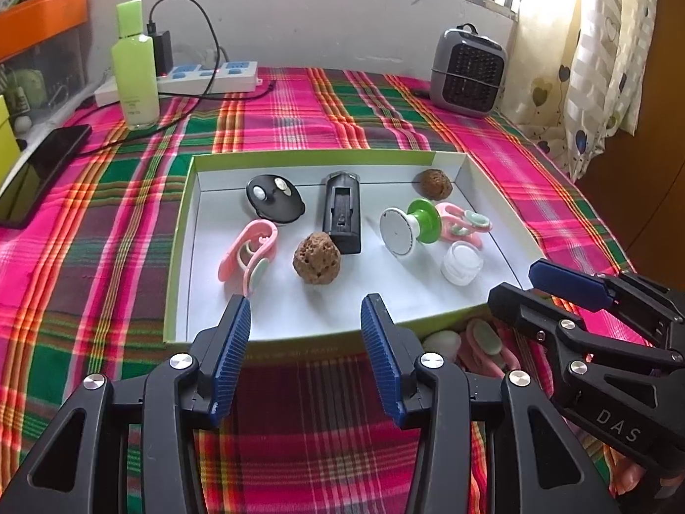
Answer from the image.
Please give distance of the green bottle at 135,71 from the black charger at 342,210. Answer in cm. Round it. 27 cm
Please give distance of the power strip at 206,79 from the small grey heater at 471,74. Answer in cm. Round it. 38 cm
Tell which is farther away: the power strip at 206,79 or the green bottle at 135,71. The power strip
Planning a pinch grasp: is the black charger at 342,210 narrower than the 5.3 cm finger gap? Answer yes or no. Yes
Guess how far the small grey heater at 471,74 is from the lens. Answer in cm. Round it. 36 cm
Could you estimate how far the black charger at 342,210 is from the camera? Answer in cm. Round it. 20 cm
